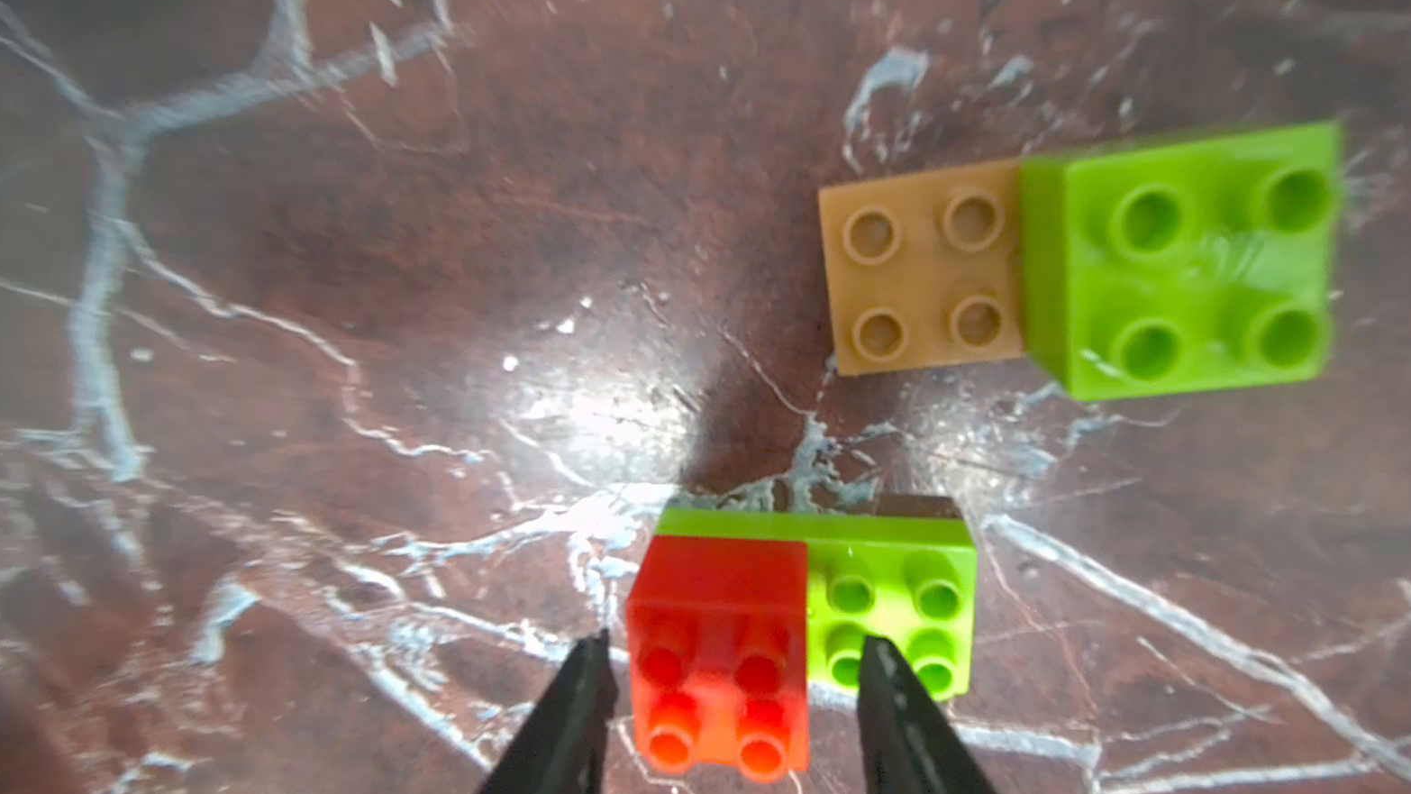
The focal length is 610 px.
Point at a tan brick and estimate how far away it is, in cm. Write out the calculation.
Location: (920, 268)
Edges: (916, 173), (937, 366)
Span in pixels = √((937 - 916)² + (366 - 173)²) = 194 px
Physical span ≈ 3.1 cm
Distance = focal length · physical span / span in pixels = 610 · 3.1 / 194 = 9.7 cm
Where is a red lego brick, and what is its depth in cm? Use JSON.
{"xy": [716, 652], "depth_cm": 10.4}
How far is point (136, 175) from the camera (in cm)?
13.1
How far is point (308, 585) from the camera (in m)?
0.15
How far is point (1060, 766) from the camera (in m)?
0.14
